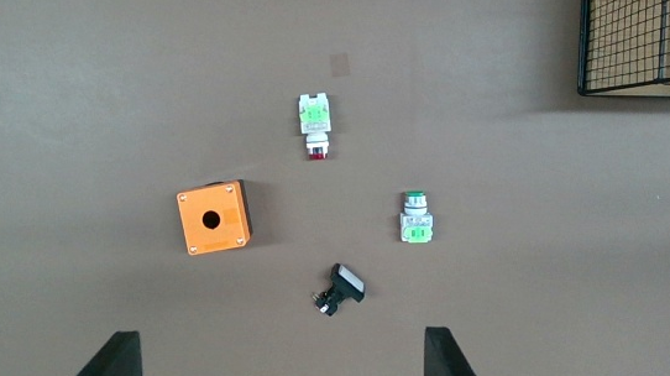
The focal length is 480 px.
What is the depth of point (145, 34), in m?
0.624
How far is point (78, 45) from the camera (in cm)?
62.6
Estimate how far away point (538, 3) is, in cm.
61.4
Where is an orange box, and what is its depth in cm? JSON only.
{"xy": [215, 214], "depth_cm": 58.1}
